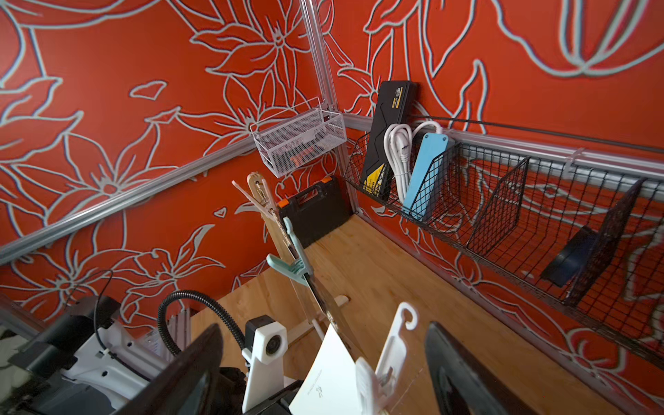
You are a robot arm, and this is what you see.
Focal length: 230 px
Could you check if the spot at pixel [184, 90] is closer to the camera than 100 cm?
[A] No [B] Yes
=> B
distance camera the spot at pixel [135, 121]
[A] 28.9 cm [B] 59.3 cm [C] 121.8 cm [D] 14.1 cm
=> B
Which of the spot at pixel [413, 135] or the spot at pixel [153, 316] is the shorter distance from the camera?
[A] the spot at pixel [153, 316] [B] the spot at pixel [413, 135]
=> B
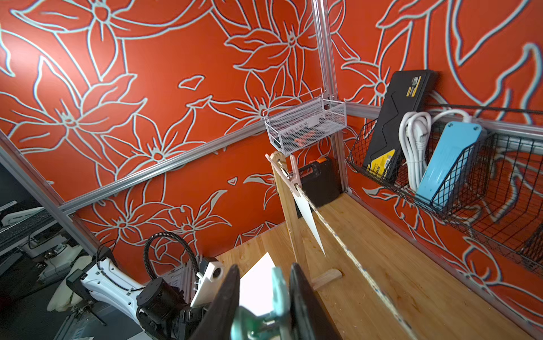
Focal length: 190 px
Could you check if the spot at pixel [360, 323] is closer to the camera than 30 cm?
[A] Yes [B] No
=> B
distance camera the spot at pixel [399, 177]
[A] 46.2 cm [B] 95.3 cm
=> A
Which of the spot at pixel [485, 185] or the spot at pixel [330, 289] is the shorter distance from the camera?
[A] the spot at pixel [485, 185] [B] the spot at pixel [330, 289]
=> A
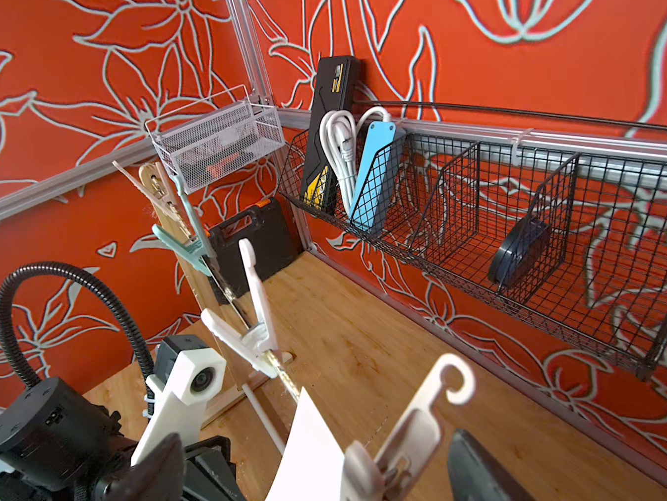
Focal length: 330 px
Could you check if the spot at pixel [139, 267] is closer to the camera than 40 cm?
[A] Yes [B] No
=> B
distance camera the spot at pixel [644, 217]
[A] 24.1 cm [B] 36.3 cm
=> B
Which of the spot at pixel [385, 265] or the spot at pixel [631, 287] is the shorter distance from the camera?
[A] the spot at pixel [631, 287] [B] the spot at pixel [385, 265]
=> A
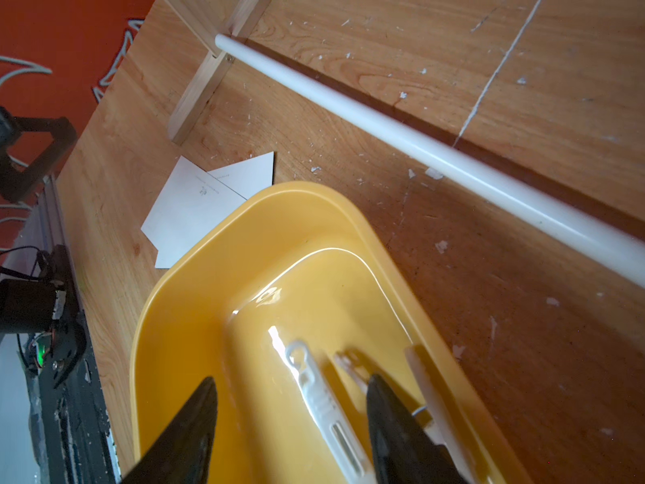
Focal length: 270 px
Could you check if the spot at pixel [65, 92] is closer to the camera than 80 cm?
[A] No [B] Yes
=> B
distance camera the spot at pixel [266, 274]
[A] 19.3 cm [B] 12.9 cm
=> A
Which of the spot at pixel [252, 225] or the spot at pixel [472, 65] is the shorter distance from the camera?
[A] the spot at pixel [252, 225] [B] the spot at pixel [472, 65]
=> A
